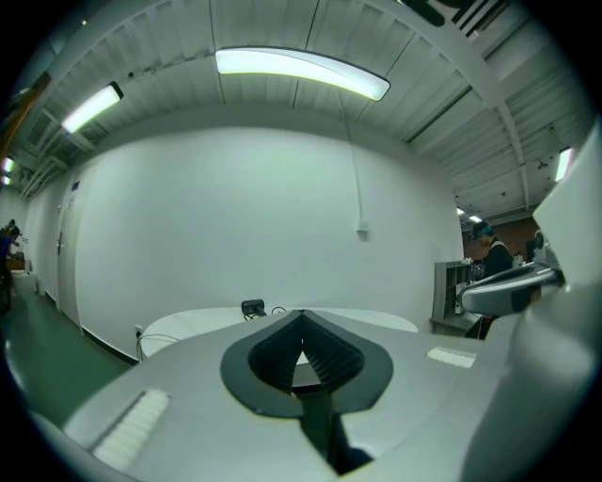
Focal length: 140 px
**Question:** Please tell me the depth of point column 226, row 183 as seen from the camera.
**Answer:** Approx. 931 millimetres.

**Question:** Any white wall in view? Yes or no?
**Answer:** Yes.

